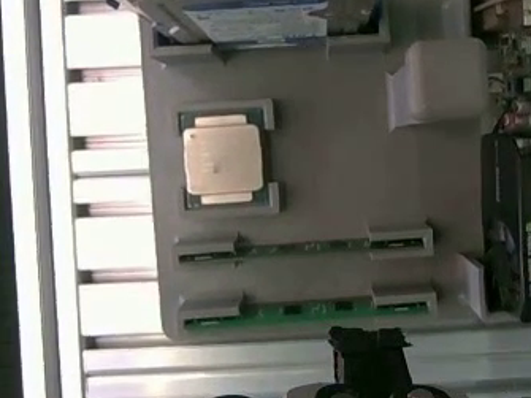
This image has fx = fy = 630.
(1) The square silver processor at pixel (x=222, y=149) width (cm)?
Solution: 4 centimetres or so.
